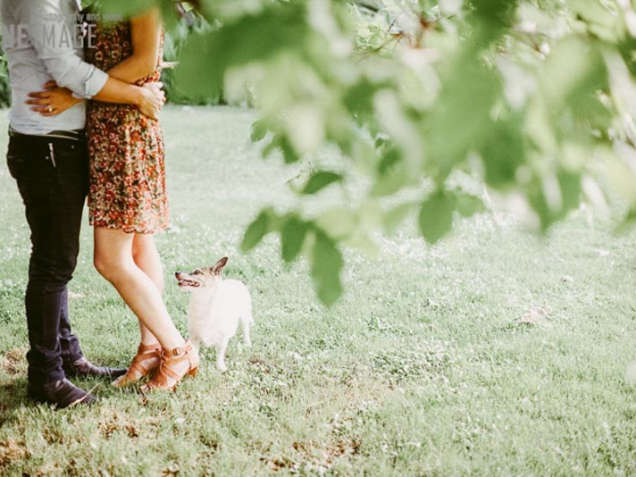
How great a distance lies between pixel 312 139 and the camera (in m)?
1.04

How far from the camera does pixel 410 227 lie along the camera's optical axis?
628 cm

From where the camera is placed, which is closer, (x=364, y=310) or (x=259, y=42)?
(x=259, y=42)

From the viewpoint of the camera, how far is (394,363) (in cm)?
354

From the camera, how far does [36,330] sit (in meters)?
2.85

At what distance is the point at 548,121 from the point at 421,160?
0.62 feet

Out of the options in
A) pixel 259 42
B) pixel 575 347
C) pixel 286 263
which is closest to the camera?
pixel 259 42

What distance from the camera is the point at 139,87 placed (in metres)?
2.64

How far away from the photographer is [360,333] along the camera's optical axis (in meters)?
3.92

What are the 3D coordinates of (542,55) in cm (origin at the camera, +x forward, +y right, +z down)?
(123, 42, -34)

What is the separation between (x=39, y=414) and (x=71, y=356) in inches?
16.8

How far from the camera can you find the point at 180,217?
649cm

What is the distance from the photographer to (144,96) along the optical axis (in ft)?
8.64

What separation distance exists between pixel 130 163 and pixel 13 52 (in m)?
0.61

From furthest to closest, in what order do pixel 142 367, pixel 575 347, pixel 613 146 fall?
pixel 575 347, pixel 142 367, pixel 613 146

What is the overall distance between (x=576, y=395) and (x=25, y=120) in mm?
2800

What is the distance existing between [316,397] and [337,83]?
2.35m

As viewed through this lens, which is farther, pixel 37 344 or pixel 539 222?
pixel 37 344

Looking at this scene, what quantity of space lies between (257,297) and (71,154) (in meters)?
2.03

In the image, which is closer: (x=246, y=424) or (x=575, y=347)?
(x=246, y=424)

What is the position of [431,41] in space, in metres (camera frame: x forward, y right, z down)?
(1.38, 0.24, -0.41)

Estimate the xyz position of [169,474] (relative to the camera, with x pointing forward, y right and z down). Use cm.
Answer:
(257, -58, 93)

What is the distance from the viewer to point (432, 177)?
117cm
